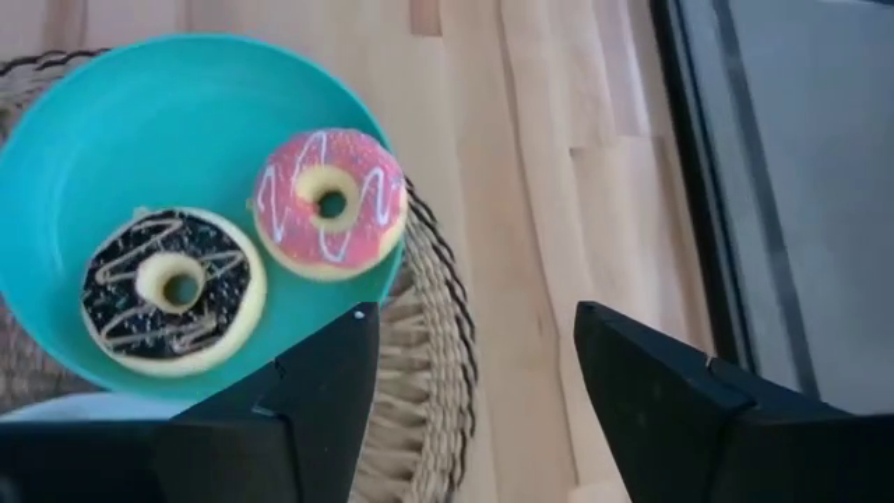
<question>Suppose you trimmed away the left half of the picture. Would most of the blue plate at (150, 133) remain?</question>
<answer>no</answer>
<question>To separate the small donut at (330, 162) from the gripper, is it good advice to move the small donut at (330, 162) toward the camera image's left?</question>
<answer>yes</answer>
